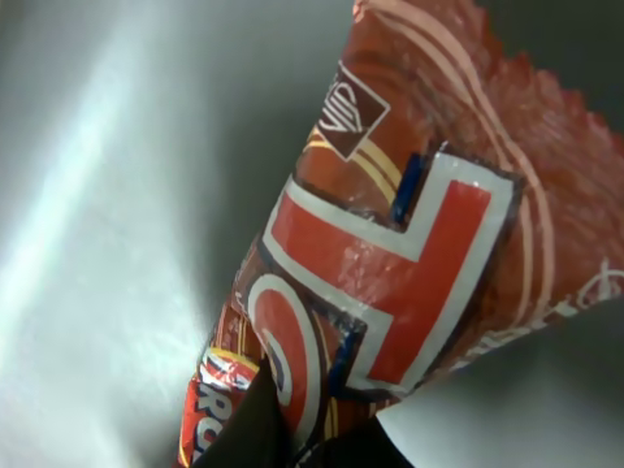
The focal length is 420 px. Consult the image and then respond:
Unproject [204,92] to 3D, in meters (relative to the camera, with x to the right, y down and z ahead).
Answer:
(-0.029, -0.038, 0.113)

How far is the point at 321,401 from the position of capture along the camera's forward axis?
6.8 cm

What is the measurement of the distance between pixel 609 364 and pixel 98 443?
0.533 feet

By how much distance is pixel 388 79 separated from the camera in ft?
0.225

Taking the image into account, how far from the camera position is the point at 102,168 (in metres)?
0.121

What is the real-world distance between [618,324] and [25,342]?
0.591 feet

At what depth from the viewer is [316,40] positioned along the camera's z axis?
4.22 inches

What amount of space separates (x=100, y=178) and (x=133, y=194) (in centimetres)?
1.1

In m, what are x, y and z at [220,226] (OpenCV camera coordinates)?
(-0.026, -0.002, 0.121)

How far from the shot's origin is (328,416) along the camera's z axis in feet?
0.215

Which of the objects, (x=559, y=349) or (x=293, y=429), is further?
(x=559, y=349)

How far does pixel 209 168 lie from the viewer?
0.386 ft

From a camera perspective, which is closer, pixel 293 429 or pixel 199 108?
pixel 293 429

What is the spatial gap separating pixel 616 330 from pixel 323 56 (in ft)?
0.349

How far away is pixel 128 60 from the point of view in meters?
0.113

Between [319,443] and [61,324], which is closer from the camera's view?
[319,443]

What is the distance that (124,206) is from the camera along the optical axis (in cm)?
12.3

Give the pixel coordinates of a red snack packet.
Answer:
(424,260)
